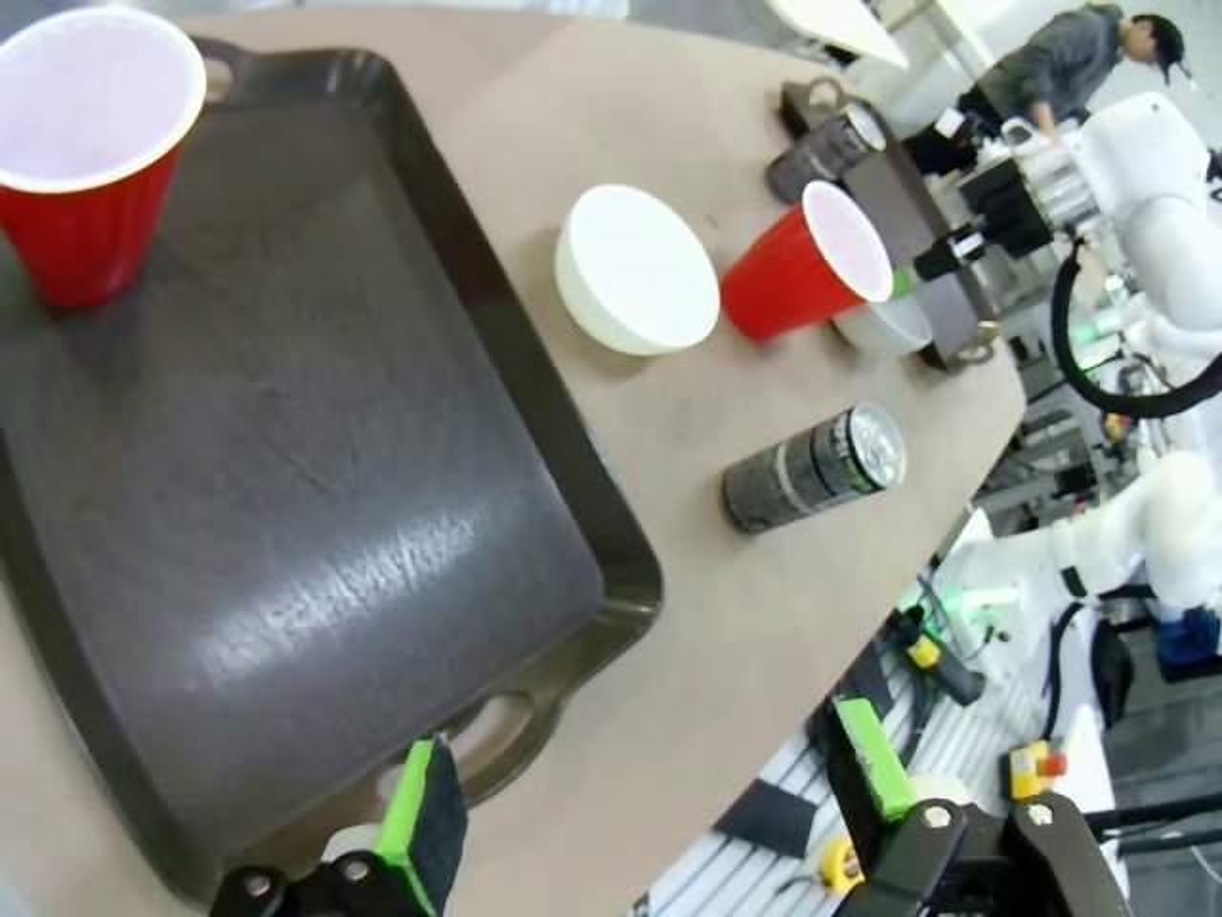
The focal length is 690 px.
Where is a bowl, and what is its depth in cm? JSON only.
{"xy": [884, 329], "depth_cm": 59.1}
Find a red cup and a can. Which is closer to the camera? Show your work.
Red cup: pixel (821, 262), depth ≈ 43.2 cm
Can: pixel (850, 457), depth ≈ 36.6 cm
Compare the depths: 36.6 < 43.2
Closer to the camera: can
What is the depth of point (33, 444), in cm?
21.8
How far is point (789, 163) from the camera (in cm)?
60.9
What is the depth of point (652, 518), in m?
0.413
